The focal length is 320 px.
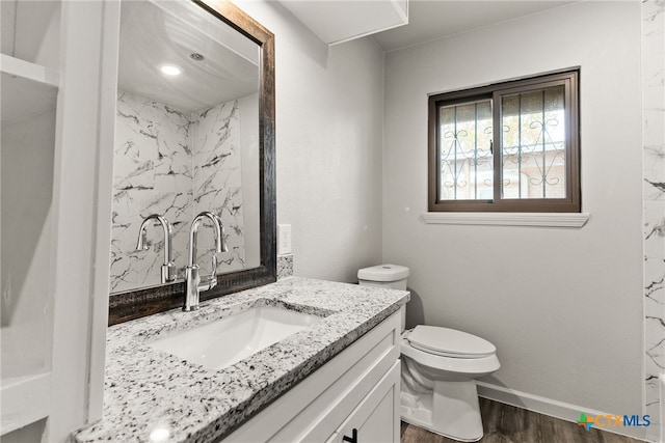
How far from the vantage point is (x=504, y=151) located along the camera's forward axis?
6.81 feet

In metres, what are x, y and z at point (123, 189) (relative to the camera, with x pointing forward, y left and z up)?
(0.85, 0.55, 0.08)

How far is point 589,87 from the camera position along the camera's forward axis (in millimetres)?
1795

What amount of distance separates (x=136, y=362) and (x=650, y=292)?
222 cm

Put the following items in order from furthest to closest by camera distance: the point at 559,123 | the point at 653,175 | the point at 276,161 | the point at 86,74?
the point at 559,123
the point at 653,175
the point at 276,161
the point at 86,74

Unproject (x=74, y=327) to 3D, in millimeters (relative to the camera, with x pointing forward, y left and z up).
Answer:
(417, 334, -137)

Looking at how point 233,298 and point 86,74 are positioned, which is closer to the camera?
point 86,74

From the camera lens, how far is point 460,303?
2.11m

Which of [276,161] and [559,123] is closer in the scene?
[276,161]

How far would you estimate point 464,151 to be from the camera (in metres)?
2.21

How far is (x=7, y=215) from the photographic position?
427 millimetres

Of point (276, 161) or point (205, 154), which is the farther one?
point (276, 161)

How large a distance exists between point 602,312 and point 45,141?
7.66 ft

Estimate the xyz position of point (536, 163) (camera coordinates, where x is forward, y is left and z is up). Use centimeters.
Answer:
(199, -126, 36)

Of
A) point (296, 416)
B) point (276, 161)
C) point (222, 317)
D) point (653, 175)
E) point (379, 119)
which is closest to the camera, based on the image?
point (296, 416)

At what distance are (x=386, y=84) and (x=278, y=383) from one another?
2.32 metres

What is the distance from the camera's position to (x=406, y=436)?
1.66m

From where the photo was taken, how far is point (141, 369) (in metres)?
0.57

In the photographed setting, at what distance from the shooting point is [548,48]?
1902mm

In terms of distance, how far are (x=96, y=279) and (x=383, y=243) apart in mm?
2097

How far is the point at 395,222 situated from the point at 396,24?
125 centimetres

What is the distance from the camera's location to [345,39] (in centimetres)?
171

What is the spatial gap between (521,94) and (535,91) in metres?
0.08
